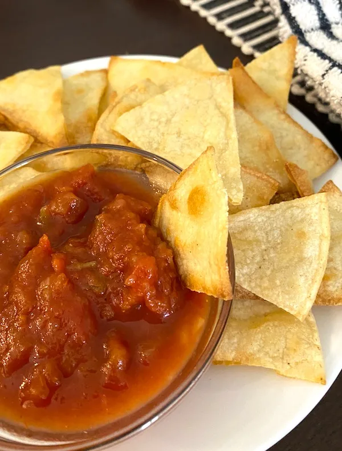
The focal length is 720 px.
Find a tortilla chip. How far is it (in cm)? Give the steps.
Location: (198, 227)
Endpoints: (192, 163), (206, 293)
Span in the image = sqrt((206 - 192)^2 + (293 - 163)^2) = 131 px
Real span ≈ 5.4 cm
Depth = focal length * real span / span in the image = 720 * 5.4 / 131 = 29.7 cm
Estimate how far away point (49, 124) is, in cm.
37.4
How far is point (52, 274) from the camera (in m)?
0.297
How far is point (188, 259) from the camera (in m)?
0.305
